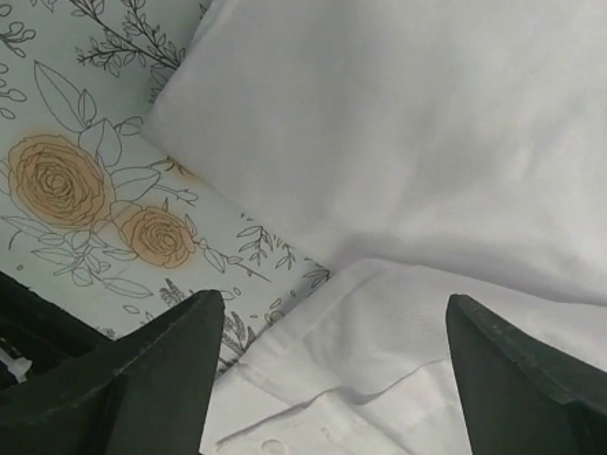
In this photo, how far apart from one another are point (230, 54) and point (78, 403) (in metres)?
0.127

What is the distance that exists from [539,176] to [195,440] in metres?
0.136

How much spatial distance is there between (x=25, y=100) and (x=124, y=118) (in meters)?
0.035

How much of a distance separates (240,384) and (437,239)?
0.111m

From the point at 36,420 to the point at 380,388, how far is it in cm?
17.8

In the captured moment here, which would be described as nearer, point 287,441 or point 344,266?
point 344,266

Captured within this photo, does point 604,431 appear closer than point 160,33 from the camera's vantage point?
Yes

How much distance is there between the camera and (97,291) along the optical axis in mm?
228

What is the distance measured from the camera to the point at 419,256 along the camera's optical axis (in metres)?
0.201

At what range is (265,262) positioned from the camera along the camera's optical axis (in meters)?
0.210

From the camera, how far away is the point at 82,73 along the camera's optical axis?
18.3 cm

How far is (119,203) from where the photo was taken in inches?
8.11

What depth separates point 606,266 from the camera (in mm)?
191

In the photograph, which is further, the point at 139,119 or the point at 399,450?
the point at 399,450

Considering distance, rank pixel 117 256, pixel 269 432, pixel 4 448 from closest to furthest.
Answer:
pixel 4 448 < pixel 117 256 < pixel 269 432

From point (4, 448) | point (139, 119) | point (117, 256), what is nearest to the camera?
point (4, 448)

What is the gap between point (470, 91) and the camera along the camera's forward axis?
16.8 centimetres

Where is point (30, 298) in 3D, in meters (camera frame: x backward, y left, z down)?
(-0.234, 0.116, 0.030)

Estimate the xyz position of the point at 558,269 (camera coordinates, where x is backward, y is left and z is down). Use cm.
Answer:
(-19.5, -9.5, 1.6)

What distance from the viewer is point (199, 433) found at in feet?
0.426

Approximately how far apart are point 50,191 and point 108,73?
55mm

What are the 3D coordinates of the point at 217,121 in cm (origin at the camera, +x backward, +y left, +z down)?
(-18.5, 2.9, -3.6)

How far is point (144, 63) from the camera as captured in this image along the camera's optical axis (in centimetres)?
17.9
